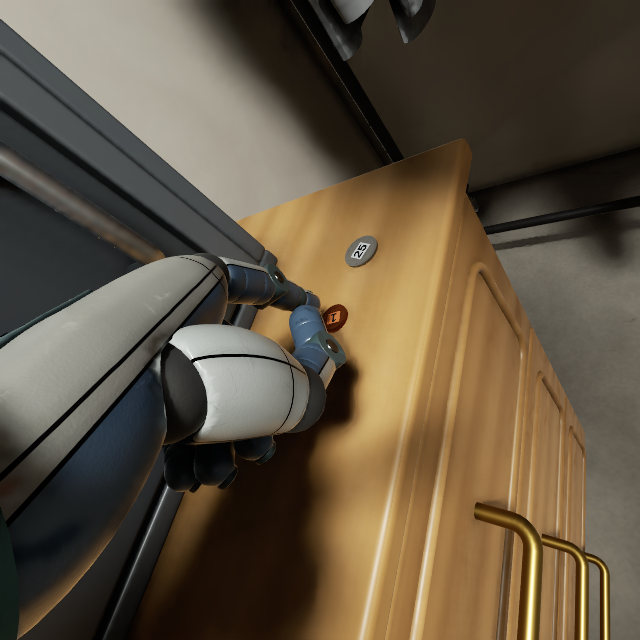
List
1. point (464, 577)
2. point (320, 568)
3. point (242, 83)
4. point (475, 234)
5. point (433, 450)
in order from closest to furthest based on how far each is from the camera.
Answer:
point (320, 568) < point (433, 450) < point (464, 577) < point (475, 234) < point (242, 83)

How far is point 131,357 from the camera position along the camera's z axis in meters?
0.070

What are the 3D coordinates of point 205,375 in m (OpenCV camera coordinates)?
(-0.025, 0.012, 0.080)

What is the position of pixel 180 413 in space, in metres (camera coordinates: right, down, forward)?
(-0.029, 0.019, 0.077)

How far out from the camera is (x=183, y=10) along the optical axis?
68.7 cm

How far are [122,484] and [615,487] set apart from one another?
0.854m

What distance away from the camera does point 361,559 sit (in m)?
0.151

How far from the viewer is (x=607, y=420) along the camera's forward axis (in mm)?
705

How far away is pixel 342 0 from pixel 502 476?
452mm

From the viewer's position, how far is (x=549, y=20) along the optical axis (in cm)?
75.9

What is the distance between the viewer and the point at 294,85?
90.3 cm

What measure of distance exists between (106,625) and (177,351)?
0.704ft

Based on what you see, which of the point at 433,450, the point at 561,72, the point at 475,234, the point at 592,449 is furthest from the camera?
the point at 561,72

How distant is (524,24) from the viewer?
30.56 inches

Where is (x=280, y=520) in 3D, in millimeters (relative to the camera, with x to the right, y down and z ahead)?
(-19, 99, 183)

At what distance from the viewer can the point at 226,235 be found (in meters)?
0.268

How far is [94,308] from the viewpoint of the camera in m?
0.076

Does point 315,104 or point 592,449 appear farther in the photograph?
point 315,104

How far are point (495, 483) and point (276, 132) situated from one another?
833 mm

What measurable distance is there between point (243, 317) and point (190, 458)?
15.5 cm

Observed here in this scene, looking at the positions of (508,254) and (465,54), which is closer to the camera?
(465,54)

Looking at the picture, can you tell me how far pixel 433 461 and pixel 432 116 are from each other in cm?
106.3

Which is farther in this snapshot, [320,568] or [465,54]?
[465,54]
